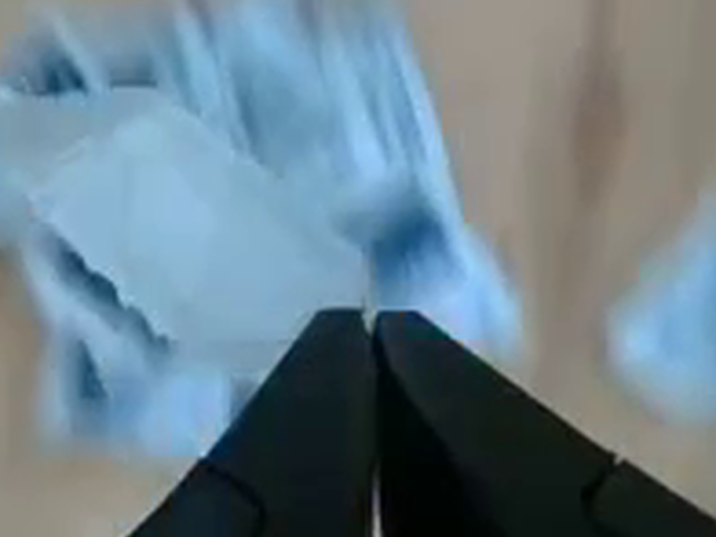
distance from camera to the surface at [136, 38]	0.307 metres
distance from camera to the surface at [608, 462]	0.080 metres
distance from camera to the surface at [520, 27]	0.310 metres
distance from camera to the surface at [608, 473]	0.078 metres
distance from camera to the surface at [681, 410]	0.277 metres
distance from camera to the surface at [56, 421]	0.292 metres
